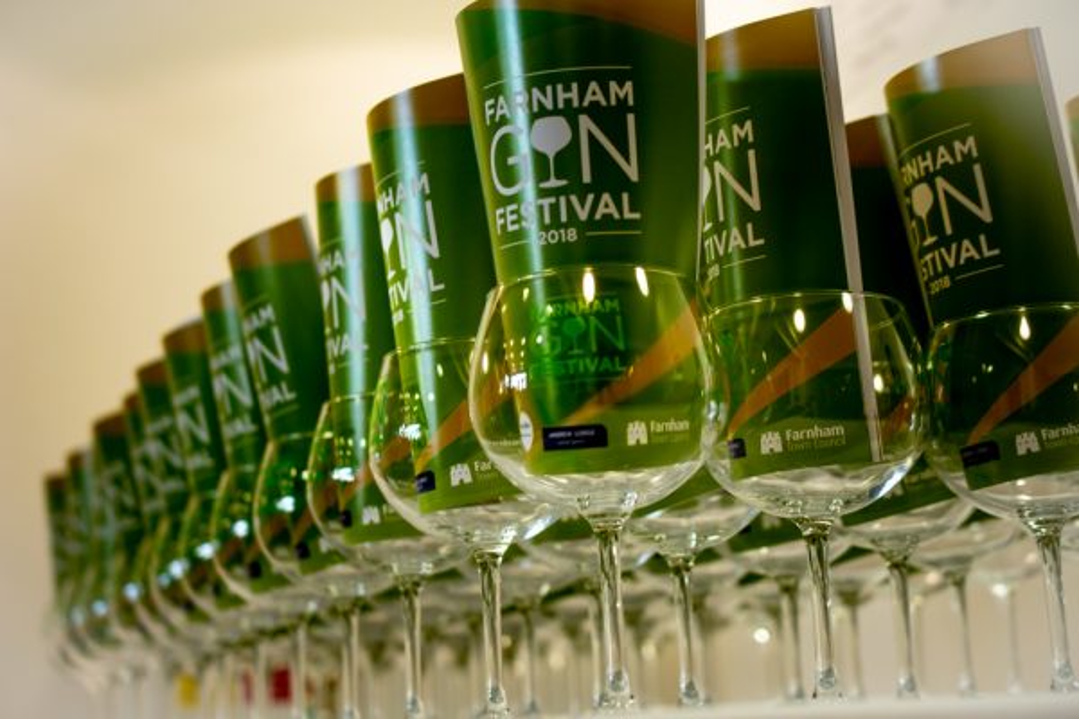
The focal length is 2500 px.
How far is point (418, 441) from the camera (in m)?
1.191
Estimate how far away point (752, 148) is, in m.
1.128
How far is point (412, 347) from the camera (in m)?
1.200
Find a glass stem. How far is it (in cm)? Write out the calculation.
Pixel: (612, 619)
Endpoints: (608, 522), (615, 709)
Apparent size = sqrt((615 - 608)^2 + (709 - 522)^2) = 187 px
Real size ≈ 7.7 cm
Distance from the camera = focal length * real size / apparent size = 2500 * 7.7 / 187 = 102.9 cm
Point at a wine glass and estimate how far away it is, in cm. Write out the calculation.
Pixel: (592, 405)
Endpoints: (581, 268), (621, 707)
Apparent size = sqrt((621 - 581)^2 + (707 - 268)^2) = 441 px
Real size ≈ 18.1 cm
Distance from the camera = focal length * real size / apparent size = 2500 * 18.1 / 441 = 102.6 cm
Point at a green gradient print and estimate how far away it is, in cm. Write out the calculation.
Pixel: (434, 281)
Endpoints: (419, 87), (452, 507)
Apparent size = sqrt((452 - 419)^2 + (507 - 87)^2) = 421 px
Real size ≈ 20.5 cm
Distance from the camera = focal length * real size / apparent size = 2500 * 20.5 / 421 = 121.7 cm
